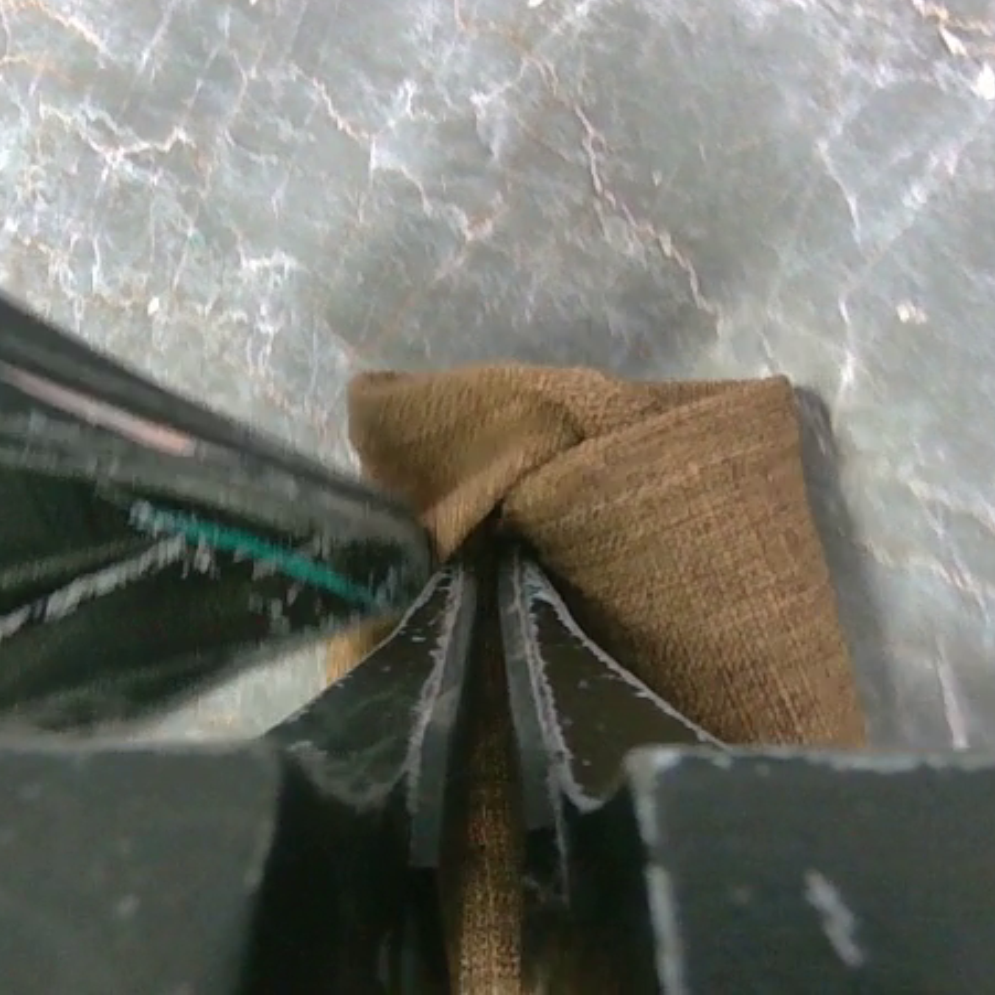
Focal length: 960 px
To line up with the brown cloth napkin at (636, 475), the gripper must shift right.
